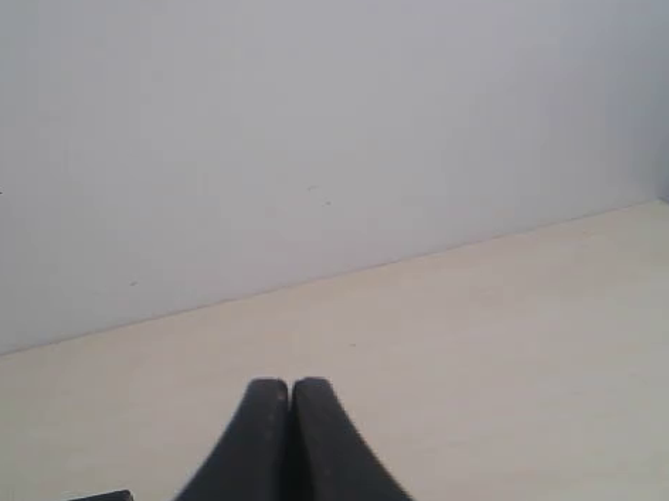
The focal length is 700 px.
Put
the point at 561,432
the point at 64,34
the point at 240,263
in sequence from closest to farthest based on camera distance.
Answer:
the point at 561,432 < the point at 64,34 < the point at 240,263

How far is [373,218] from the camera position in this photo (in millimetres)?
711

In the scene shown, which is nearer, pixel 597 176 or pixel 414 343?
pixel 414 343

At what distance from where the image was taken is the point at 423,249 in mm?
736

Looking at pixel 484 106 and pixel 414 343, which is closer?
pixel 414 343

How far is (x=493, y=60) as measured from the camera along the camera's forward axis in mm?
658

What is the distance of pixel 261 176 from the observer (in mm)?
671

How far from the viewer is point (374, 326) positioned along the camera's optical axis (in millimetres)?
626

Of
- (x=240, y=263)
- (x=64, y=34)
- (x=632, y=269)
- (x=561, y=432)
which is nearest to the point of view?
(x=561, y=432)

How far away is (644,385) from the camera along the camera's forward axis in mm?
490

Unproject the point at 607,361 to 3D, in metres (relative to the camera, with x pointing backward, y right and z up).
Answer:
(-0.522, 0.195, -0.080)

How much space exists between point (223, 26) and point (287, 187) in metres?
0.164

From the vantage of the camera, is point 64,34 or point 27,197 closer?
point 64,34

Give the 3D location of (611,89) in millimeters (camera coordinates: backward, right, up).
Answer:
(-691, 264, 154)

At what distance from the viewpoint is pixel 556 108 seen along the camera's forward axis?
690 millimetres

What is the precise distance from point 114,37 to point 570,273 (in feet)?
1.498

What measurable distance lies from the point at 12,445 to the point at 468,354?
14.63 inches

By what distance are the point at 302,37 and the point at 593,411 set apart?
15.02 inches

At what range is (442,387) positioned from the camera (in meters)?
0.524

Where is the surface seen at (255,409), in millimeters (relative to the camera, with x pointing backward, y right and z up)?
(-102, -11, -23)

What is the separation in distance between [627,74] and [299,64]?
0.314 meters

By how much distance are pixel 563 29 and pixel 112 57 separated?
1.337ft

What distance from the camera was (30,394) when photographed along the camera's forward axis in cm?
62.3
